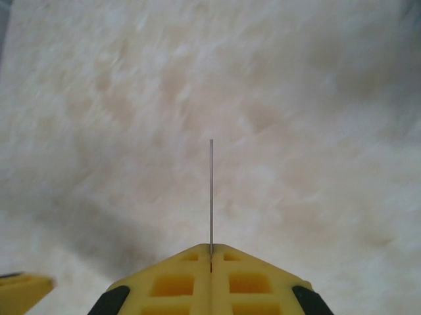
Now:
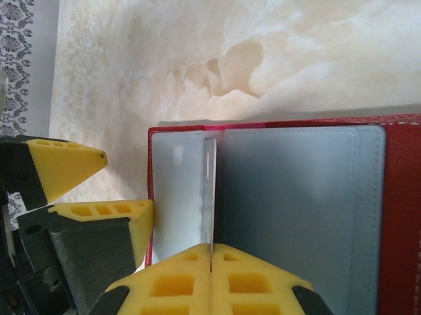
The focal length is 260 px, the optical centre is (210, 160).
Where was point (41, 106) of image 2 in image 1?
out of view
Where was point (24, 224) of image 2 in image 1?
out of view
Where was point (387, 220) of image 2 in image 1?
out of view
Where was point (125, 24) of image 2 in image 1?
[84, 205]
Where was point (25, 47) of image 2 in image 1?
out of view
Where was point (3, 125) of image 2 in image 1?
out of view
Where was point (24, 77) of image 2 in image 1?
out of view
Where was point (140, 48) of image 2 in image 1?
[100, 228]
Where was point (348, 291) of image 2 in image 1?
out of view
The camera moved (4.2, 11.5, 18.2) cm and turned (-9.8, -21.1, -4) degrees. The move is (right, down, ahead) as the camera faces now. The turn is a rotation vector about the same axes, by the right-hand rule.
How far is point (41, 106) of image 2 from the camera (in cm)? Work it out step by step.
Same point in image 1: out of view, so can't triangulate
Depth ≈ 56.2 cm
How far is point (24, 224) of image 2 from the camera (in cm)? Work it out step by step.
Same point in image 1: out of view, so can't triangulate
Depth ≈ 11.8 cm
